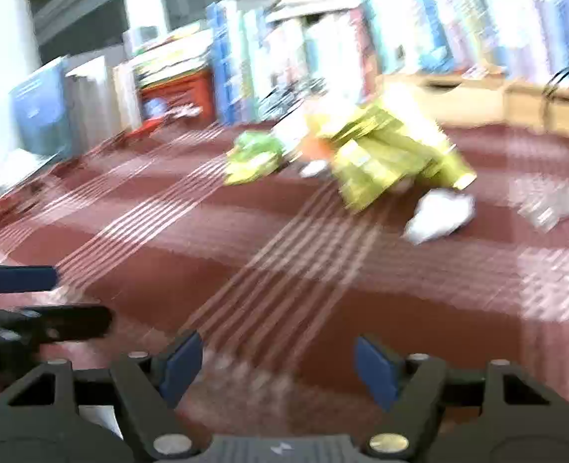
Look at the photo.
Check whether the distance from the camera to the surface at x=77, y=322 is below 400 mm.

Yes.

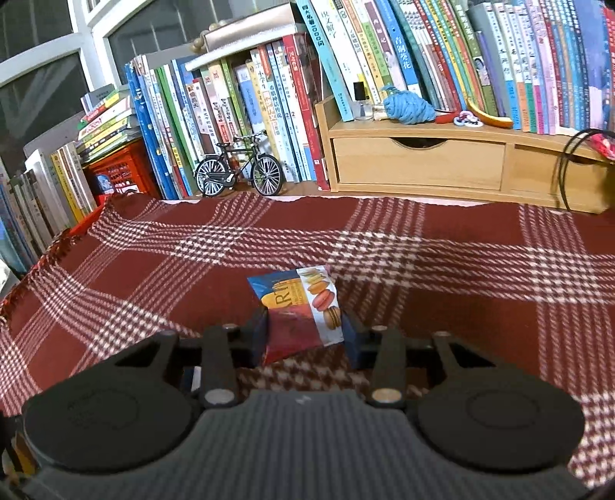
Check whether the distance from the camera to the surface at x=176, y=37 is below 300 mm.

No.

